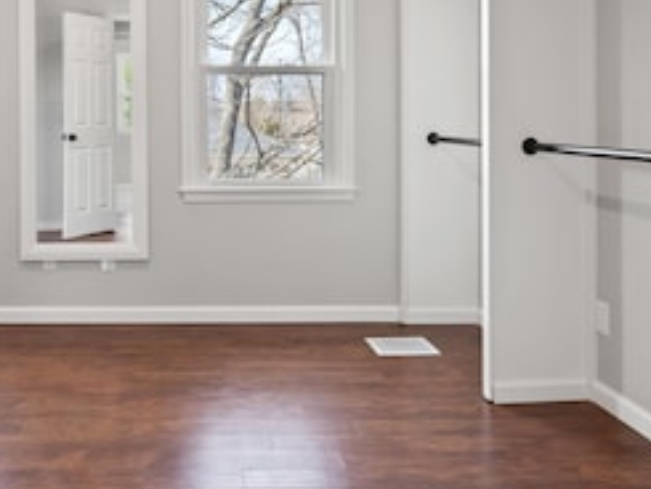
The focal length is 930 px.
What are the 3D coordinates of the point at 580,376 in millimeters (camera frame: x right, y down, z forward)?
(965, 488, 3904)

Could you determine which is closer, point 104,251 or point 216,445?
point 216,445

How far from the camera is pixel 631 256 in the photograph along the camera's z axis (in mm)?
3545

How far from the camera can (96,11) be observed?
796 centimetres

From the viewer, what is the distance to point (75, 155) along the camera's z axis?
23.2 feet

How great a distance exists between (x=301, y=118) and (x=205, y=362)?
157 centimetres

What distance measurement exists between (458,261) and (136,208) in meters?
1.73

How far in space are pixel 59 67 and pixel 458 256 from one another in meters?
4.31

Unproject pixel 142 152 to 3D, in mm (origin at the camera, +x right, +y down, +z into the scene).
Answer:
(-982, -488, 4895)

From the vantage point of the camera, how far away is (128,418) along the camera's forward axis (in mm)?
3455

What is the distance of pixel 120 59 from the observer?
27.9ft

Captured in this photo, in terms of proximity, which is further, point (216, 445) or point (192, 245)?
point (192, 245)

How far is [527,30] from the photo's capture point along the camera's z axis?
365 cm

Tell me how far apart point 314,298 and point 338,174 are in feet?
2.24

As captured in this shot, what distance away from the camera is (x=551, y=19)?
3657 mm

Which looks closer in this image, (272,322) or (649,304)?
(649,304)

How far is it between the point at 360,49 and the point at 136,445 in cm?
263

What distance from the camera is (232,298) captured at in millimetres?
5069

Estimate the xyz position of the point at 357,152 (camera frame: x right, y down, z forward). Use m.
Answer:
(0.16, -0.50, 5.08)

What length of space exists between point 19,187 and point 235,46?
4.55 feet

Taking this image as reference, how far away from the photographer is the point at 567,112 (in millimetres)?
3724
